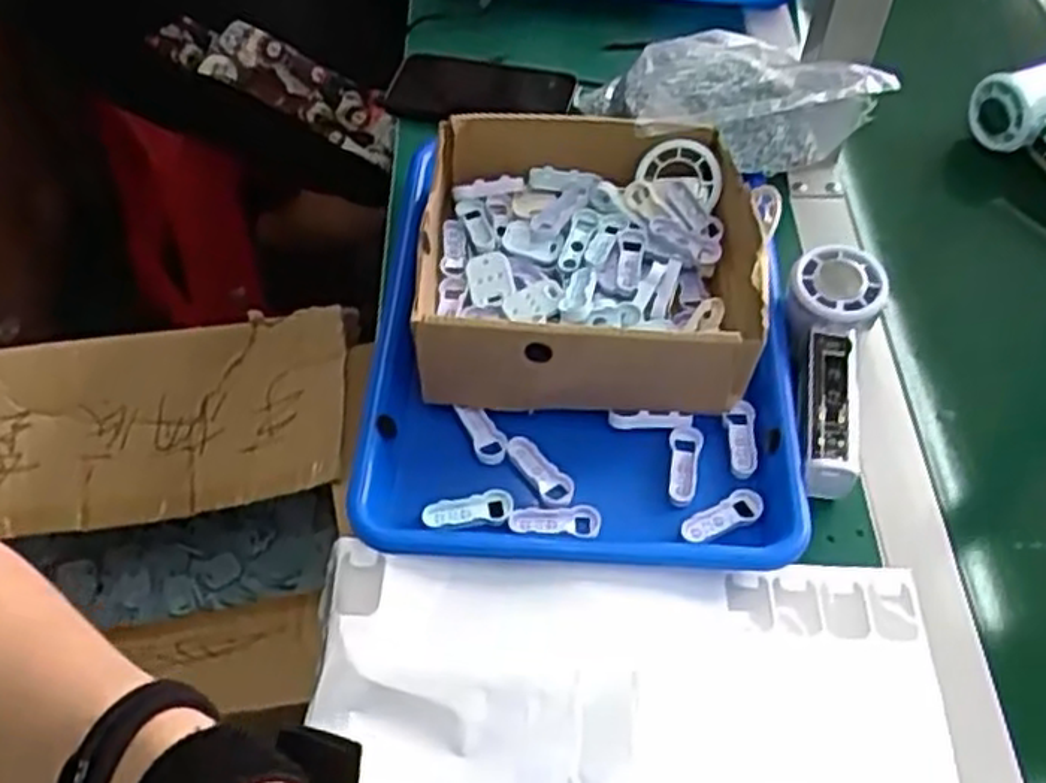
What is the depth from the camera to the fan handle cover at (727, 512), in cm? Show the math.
Edges: (680, 531), (762, 499)
Real size across the line of sight ~ 5.0 cm
Size in pixels = sqrt((762 - 680)**2 + (531 - 499)**2) = 88 px
Focal length ~ 980 px
Depth = focal length * real size / size in pixels = 980 * 5.0 / 88 = 55.7 cm
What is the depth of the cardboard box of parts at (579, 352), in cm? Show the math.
Edges: (415, 264), (767, 264)
Real size across the line of sight ~ 22.5 cm
Size in pixels = 767 - 415 = 352 px
Depth = focal length * real size / size in pixels = 980 * 22.5 / 352 = 62.6 cm
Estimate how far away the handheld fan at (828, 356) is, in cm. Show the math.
Edges: (837, 244), (837, 499)
Real size across the line of sight ~ 15.3 cm
Size in pixels = 499 - 244 = 255 px
Depth = focal length * real size / size in pixels = 980 * 15.3 / 255 = 58.8 cm
